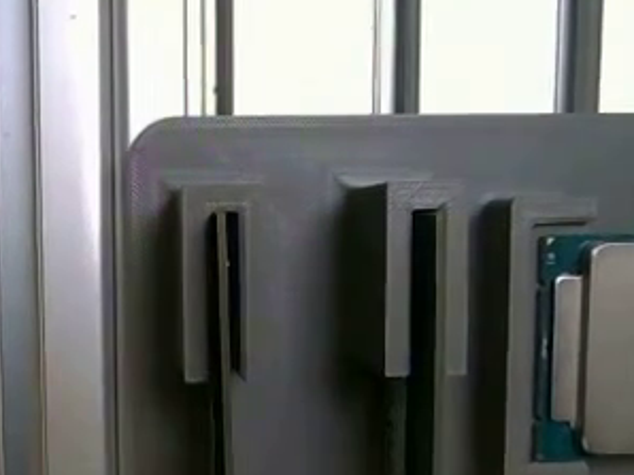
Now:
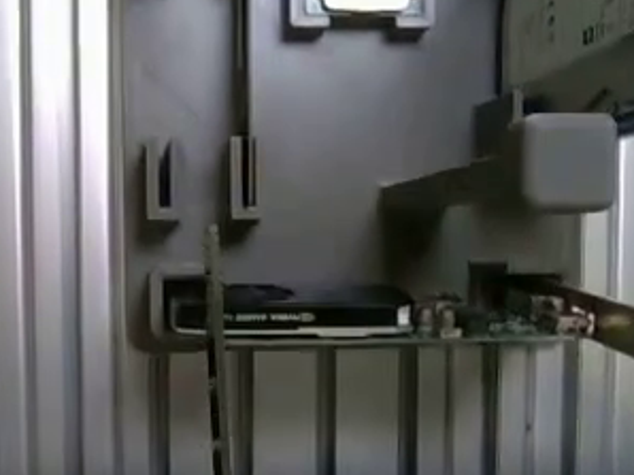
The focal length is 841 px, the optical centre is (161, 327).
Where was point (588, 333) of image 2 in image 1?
out of view
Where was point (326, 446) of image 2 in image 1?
out of view
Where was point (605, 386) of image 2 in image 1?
out of view
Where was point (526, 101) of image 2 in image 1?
out of view
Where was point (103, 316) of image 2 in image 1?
out of view
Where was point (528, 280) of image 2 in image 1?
out of view
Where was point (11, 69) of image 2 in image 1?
out of view
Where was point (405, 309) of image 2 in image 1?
out of view
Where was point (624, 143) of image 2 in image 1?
out of view
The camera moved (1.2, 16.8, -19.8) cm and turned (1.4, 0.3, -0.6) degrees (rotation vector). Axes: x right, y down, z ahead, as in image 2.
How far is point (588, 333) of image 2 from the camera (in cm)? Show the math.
In image 1: out of view, so can't triangulate
Depth by eye ~ 31.4 cm
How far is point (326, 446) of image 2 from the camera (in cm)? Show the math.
In image 1: out of view, so can't triangulate
Depth by eye ~ 40.1 cm
